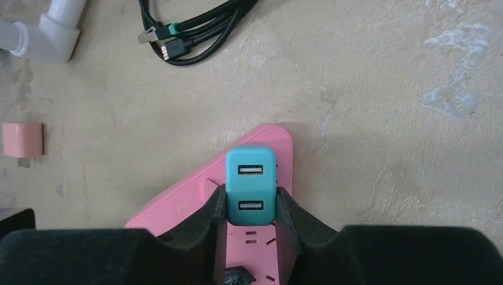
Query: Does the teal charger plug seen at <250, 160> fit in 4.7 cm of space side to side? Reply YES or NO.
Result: YES.
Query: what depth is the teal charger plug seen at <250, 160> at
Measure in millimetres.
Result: 127
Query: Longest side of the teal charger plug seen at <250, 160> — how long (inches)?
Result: 1.6
